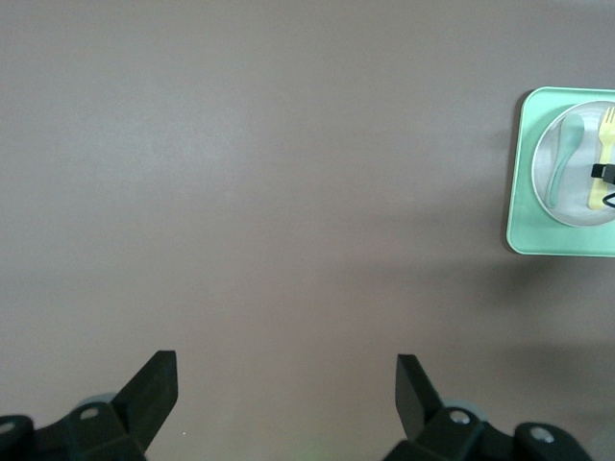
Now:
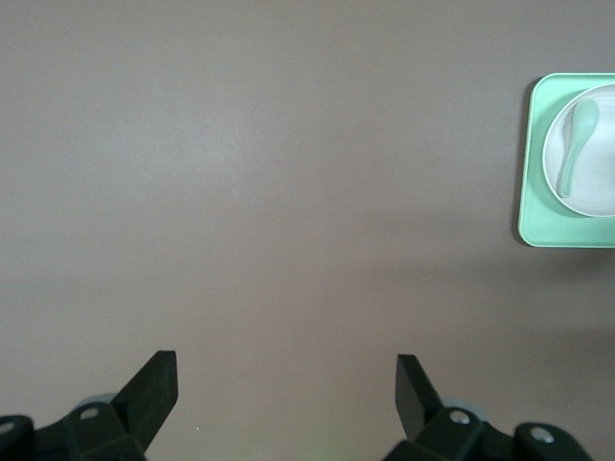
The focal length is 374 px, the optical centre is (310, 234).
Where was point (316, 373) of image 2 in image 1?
[306, 376]
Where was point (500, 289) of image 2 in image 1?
[487, 295]
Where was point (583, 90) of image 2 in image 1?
[572, 105]
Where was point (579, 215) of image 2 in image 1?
[564, 225]
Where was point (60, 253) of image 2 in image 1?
[43, 251]
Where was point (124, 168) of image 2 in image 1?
[113, 166]
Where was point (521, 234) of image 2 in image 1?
[509, 242]
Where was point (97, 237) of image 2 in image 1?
[83, 236]
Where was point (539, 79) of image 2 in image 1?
[530, 91]
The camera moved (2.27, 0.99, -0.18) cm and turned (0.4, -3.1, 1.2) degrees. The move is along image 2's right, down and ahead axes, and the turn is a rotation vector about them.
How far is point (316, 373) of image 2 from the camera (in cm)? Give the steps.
Match in image 1: (306, 376)
Lens distortion: small
With the camera's turn undone = (306, 376) rotated by (-0.4, 3.1, -1.2) degrees = (329, 379)
Disparity in x = 329 - 316 = 13 px
Pixels from centre = 329 - 310 = 19 px
Depth = (focal length * move right - pixels from centre * move ahead) / disparity = (374 * 2.27 - 19 * (-0.18)) / 13 = (848.98 - (-3.42)) / 13 = 852.4 / 13 = 65.6 cm
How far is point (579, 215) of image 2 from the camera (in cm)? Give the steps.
Match in image 1: (564, 225)
Lens distortion: small
With the camera's turn undone = (564, 225) rotated by (-0.4, 3.1, -1.2) degrees = (594, 222)
Disparity in x = 594 - 579 = 15 px
Pixels from centre = 594 - 310 = 284 px
Depth = (focal length * move right - pixels from centre * move ahead) / disparity = (374 * 2.27 - 284 * (-0.18)) / 15 = (848.98 - (-51.12)) / 15 = 900.1 / 15 = 60.0 cm
